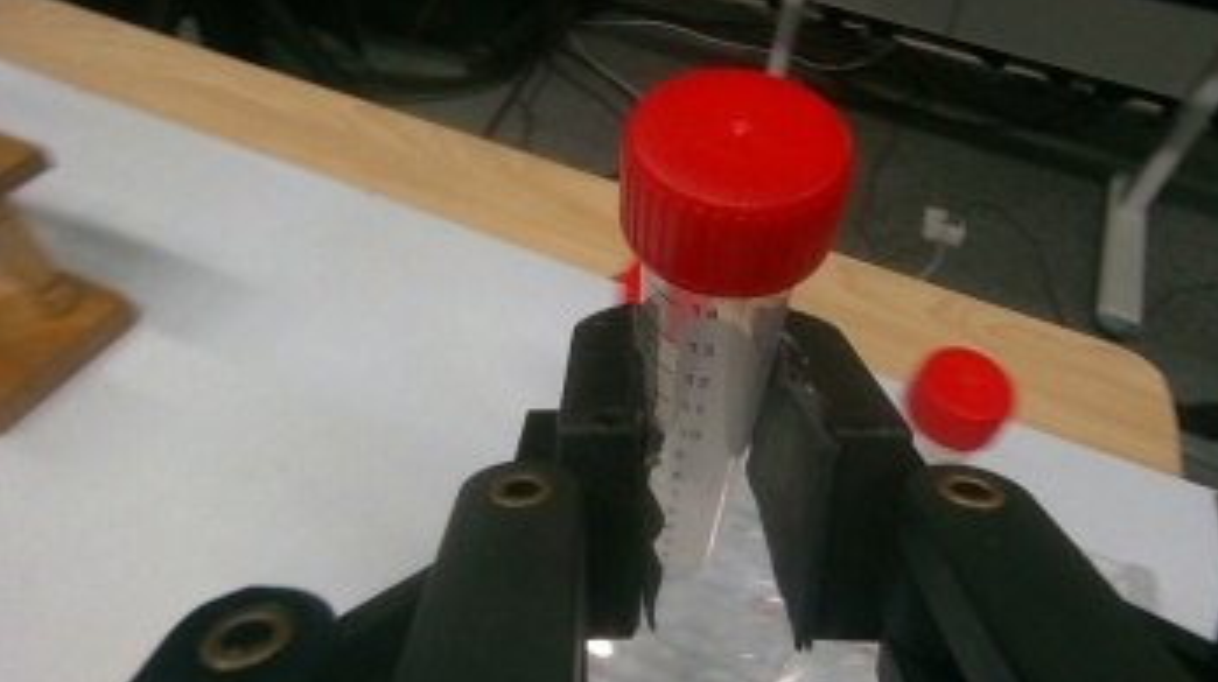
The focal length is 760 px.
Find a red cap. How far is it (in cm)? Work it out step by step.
Location: (736, 145)
Edge pixels: (624, 183), (848, 183)
Apparent size = 848 - 624 = 224 px
Real size ~ 1.6 cm
Depth = focal length * real size / apparent size = 760 * 1.6 / 224 = 5.4 cm
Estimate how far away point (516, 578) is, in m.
0.058
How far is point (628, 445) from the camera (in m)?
0.074
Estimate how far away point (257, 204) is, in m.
0.378
